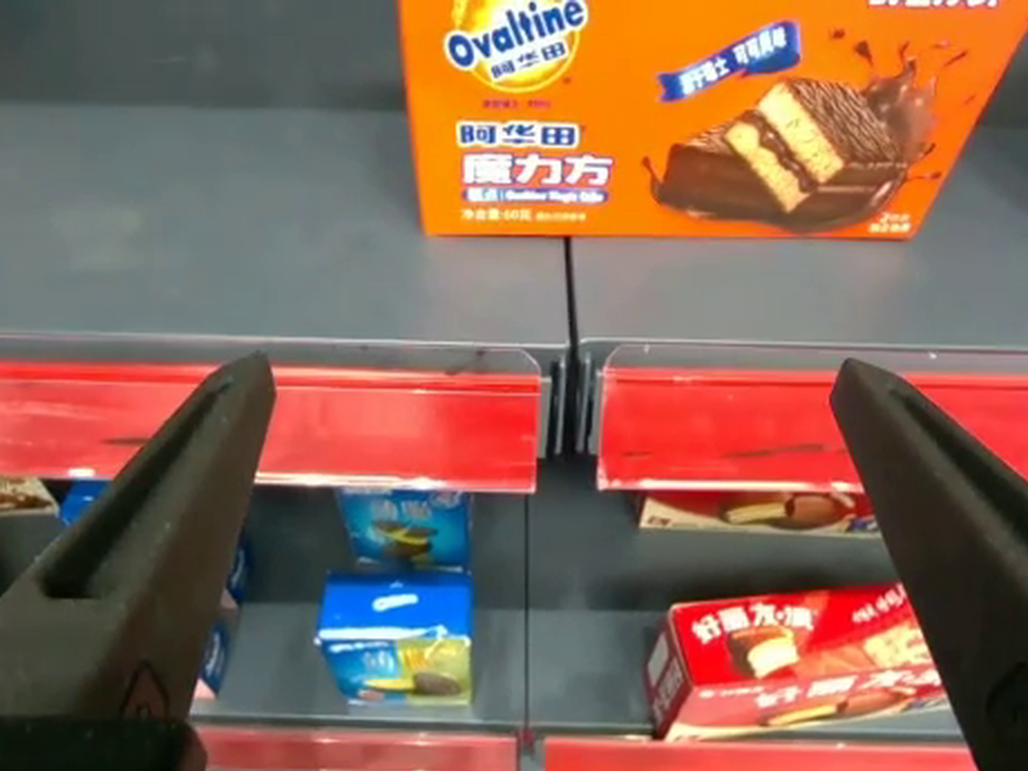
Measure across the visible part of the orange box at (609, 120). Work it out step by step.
Real size ≈ 17.7 cm
Edge pixels: (410, 120), (975, 120)
Size in the image = 975 − 410 = 565 px
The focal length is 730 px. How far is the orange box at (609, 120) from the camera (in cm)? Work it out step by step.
Distance = focal length × real size ÷ size in the image = 730 × 17.7 ÷ 565 = 22.9 cm
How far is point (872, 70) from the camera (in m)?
0.21
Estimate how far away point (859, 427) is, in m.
0.12
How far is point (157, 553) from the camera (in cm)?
8.1
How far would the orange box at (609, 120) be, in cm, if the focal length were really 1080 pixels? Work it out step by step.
Distance = focal length × real size ÷ size in the image = 1080 × 17.7 ÷ 565 = 33.8 cm
